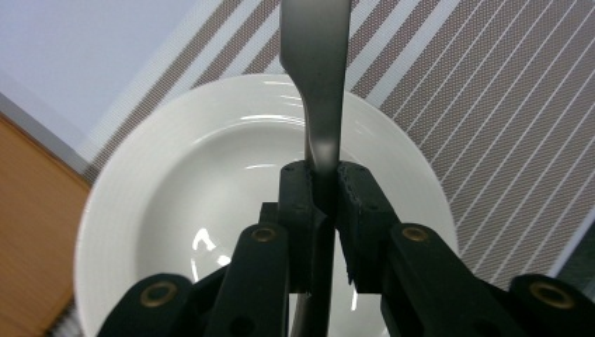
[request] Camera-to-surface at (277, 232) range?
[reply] Roughly 0.069 metres.
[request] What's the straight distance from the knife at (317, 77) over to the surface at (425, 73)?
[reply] Roughly 0.158 metres in a straight line.
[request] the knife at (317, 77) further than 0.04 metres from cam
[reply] yes
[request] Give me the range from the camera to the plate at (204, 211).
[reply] 0.196 metres or so.
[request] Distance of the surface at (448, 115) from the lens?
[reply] The depth is 0.205 metres.
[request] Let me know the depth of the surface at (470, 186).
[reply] Depth: 0.201 metres.
